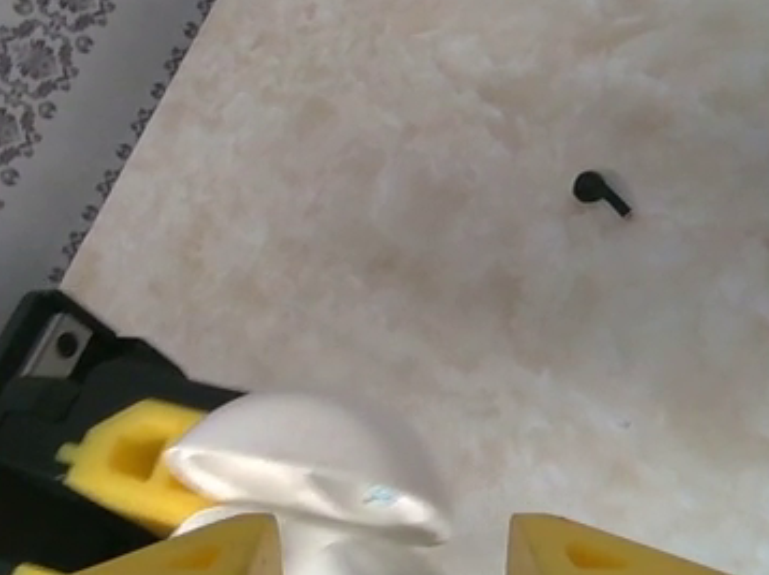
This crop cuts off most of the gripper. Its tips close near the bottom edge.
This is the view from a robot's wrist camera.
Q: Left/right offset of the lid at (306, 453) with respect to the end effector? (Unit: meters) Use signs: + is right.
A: -0.013
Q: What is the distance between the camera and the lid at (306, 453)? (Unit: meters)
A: 0.123
